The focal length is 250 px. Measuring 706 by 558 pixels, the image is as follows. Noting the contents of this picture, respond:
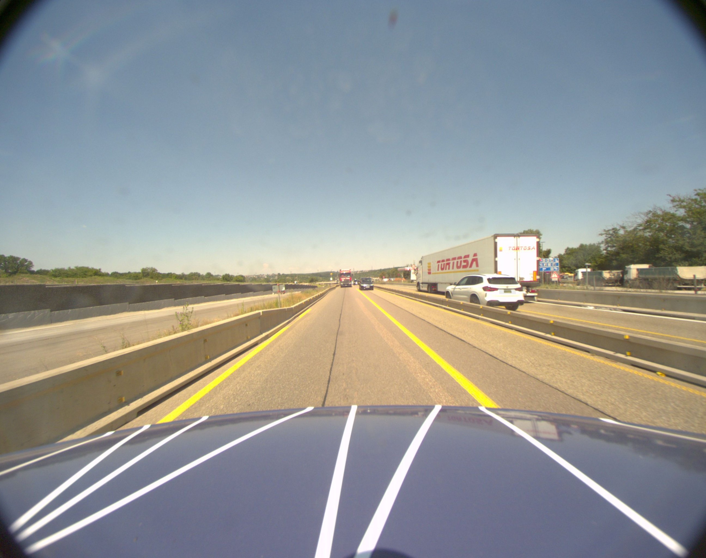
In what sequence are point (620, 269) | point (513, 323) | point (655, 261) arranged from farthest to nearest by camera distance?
point (620, 269) → point (655, 261) → point (513, 323)

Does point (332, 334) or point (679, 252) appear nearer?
point (332, 334)

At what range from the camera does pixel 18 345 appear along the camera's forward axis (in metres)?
16.3

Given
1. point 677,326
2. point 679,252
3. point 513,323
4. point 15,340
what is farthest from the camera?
point 679,252

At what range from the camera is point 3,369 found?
1076cm

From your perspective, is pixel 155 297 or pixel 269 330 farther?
pixel 155 297

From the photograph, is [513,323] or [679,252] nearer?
[513,323]

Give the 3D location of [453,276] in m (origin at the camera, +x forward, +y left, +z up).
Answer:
(19.68, -7.90, 0.41)

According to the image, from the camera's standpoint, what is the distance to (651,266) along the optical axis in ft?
127

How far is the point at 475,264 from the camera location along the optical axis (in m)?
16.4

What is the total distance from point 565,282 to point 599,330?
45.2 m

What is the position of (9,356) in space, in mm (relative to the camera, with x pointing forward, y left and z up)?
(13066, 18195, -3951)

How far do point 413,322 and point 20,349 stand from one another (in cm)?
2277

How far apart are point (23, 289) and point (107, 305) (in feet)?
30.4

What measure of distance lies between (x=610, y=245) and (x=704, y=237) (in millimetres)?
15035

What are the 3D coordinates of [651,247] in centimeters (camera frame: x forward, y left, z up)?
(3798, -4553, 522)

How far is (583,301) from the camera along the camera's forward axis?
40.3ft

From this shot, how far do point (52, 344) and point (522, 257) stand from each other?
29100 mm

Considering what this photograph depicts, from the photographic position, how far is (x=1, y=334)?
71.4 feet

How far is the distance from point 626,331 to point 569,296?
19.9 feet

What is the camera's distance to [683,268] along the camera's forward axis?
113 feet

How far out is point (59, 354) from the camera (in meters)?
13.1

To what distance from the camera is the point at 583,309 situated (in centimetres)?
1221
